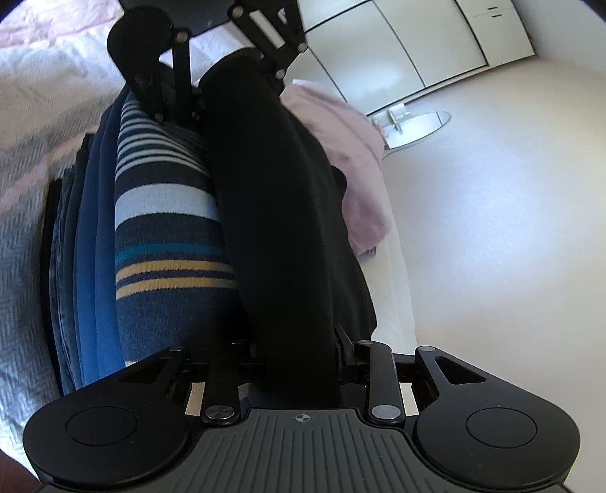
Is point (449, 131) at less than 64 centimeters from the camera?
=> no
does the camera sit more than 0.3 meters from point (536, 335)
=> yes
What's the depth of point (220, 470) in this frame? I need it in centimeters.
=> 3.8 centimeters
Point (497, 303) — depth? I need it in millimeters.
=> 583 millimeters
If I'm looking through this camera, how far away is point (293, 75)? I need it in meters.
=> 1.825 meters
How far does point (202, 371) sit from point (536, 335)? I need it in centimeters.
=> 68.4 centimeters
